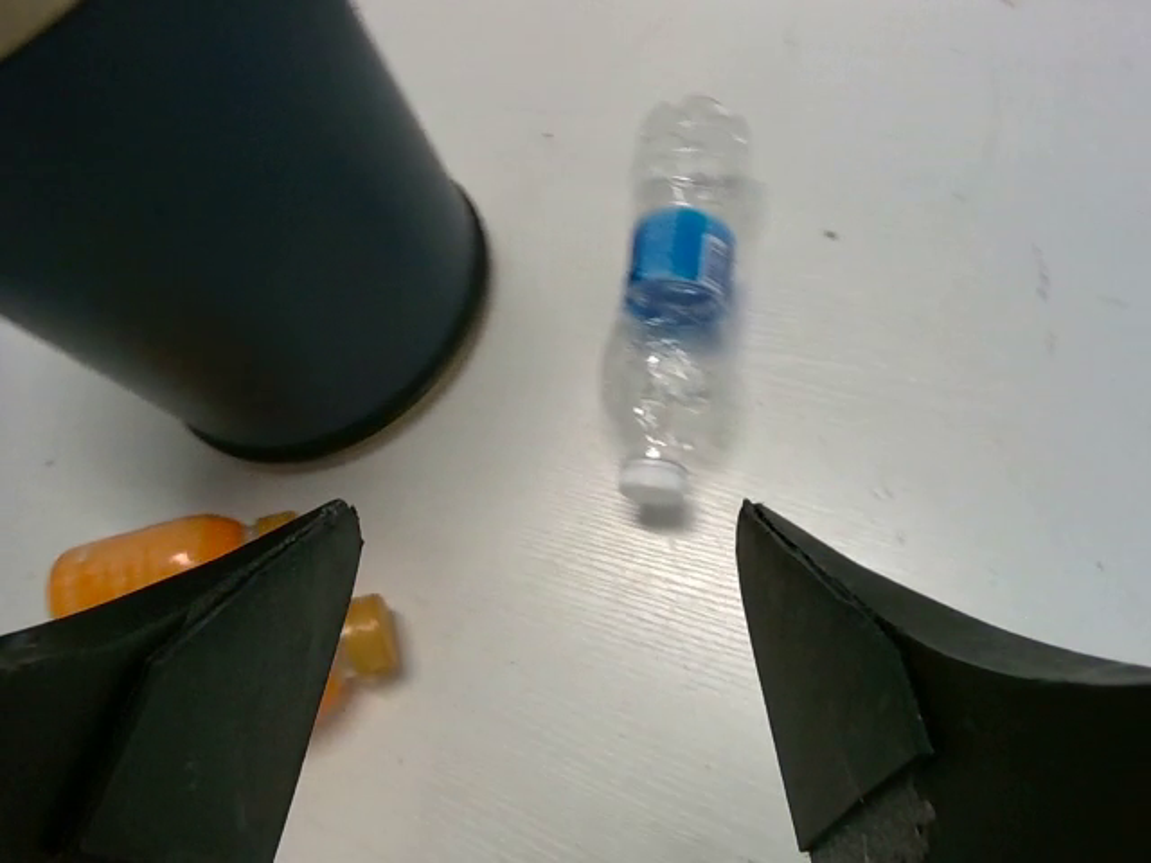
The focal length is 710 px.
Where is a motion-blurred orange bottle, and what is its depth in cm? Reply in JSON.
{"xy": [94, 574], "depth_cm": 34.5}
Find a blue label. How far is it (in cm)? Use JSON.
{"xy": [680, 247], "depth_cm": 35.5}
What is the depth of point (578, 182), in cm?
46.6
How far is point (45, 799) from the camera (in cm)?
6.5
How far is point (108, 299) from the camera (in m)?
0.274
